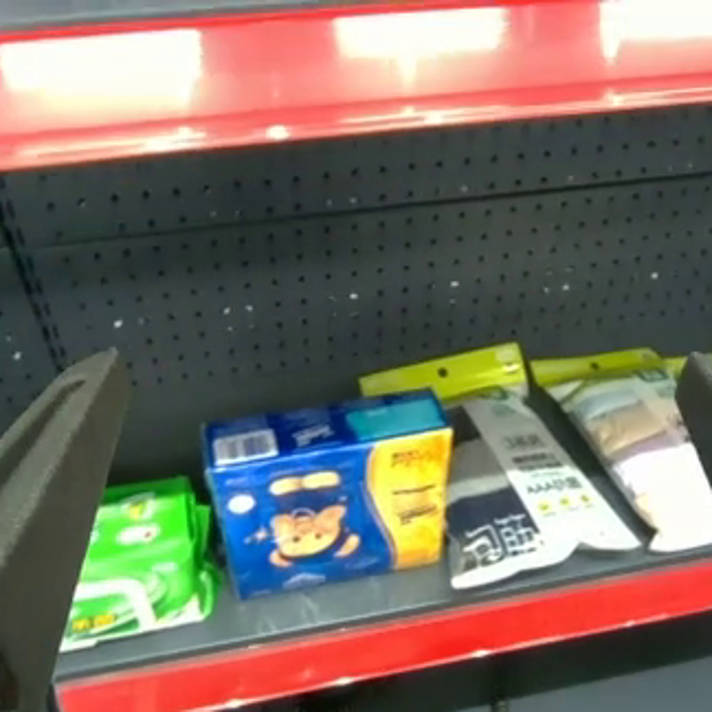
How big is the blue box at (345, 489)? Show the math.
True span ≈ 15.5 cm
Opposite edges: (216, 512), (444, 473)
Span in the image = √((444 - 216)² + (512 - 473)²) = 231 px
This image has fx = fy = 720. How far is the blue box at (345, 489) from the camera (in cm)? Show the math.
Distance = focal length × true span / span in the image = 720 × 15.5 / 231 = 48.3 cm
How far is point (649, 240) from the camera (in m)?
0.668
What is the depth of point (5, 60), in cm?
22.4
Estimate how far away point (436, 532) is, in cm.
53.6
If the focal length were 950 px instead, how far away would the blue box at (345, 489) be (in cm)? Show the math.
Distance = focal length × true span / span in the image = 950 × 15.5 / 231 = 63.7 cm
